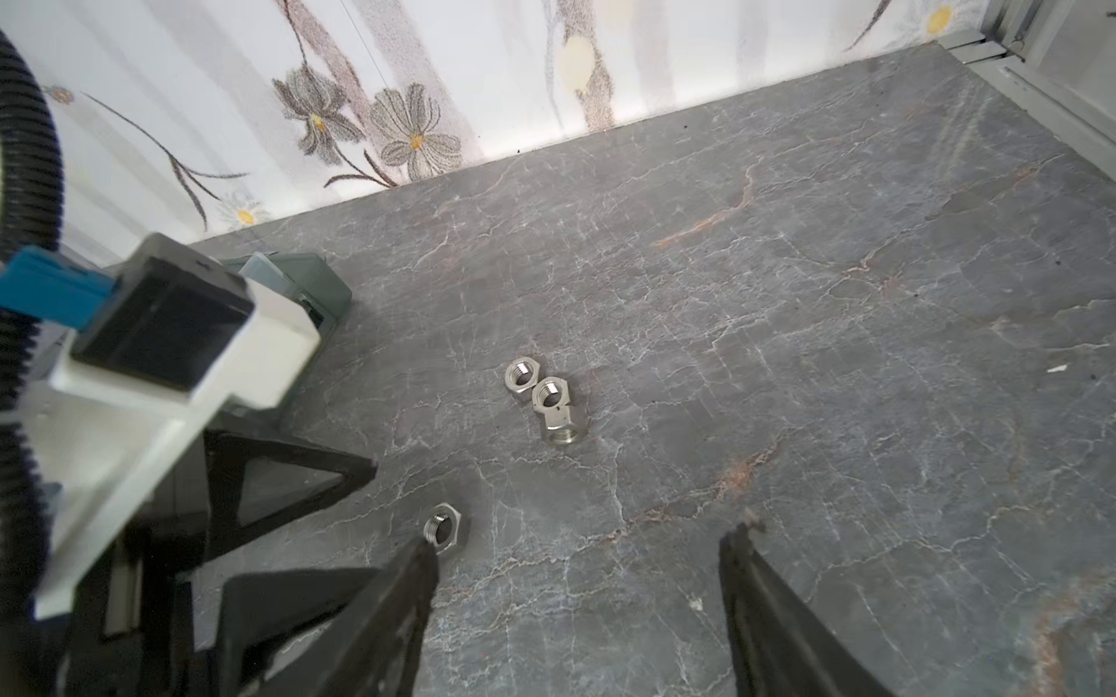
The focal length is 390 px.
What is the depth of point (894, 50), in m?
0.368
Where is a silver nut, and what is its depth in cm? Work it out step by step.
Position in the image: (443, 531)
Opposite edges: (431, 511), (459, 547)
Size in pixels = sqrt((459 - 431)^2 + (547 - 511)^2) = 46 px
Actual size: about 2.7 cm
Distance from the camera = focal length * actual size / size in pixels = 390 * 2.7 / 46 = 22.9 cm
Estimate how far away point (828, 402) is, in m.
0.211
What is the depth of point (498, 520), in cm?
22.4
